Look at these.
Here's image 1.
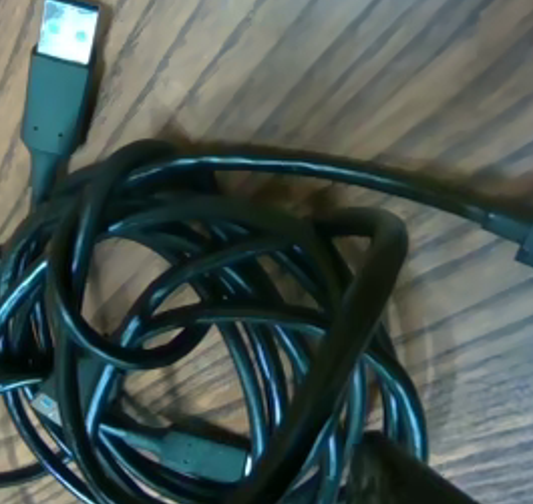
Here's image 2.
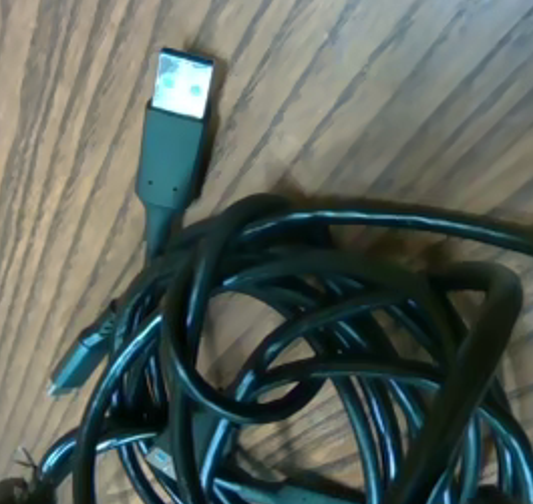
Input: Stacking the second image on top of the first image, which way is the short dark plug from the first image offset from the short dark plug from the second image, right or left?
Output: left
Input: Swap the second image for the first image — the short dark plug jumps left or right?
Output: left
